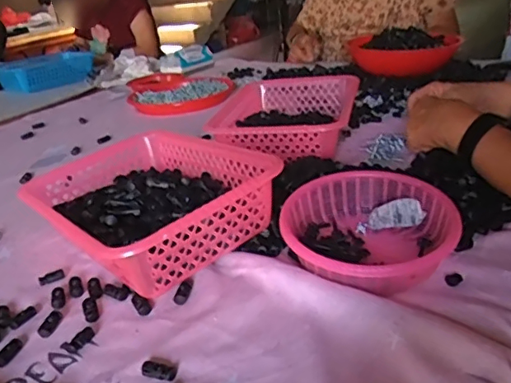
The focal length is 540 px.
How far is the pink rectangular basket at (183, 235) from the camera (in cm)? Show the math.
Edge pixels: (18, 197), (272, 197)
Actual span ≈ 29.9 cm
Span in pixels = 272 − 18 = 254 px
Distance from the camera = focal length × actual span ÷ span in pixels = 540 × 29.9 ÷ 254 = 63.6 cm
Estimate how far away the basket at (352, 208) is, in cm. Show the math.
Edge pixels: (279, 232), (462, 232)
Actual span ≈ 18.7 cm
Span in pixels = 462 − 279 = 183 px
Distance from the camera = focal length × actual span ÷ span in pixels = 540 × 18.7 ÷ 183 = 55.2 cm
